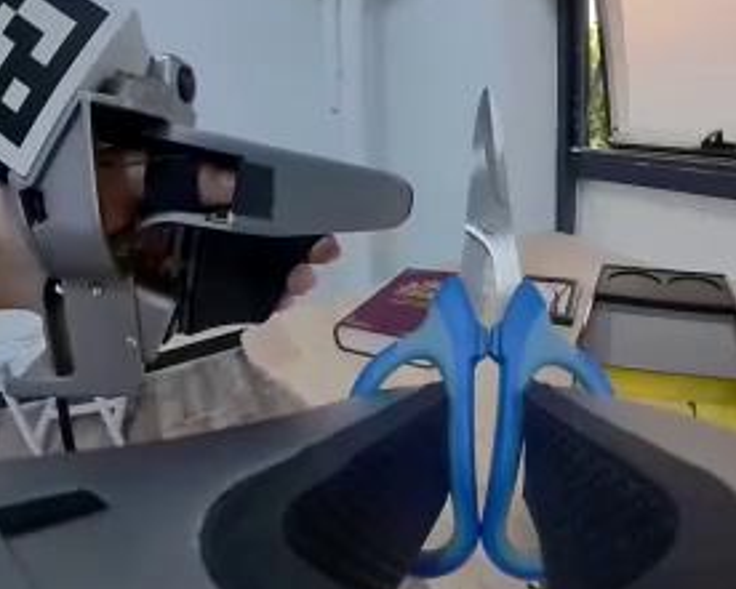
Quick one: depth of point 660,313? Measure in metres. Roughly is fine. 0.45
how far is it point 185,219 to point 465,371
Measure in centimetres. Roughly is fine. 11
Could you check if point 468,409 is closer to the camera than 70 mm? No.
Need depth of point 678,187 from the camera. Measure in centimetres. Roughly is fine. 86
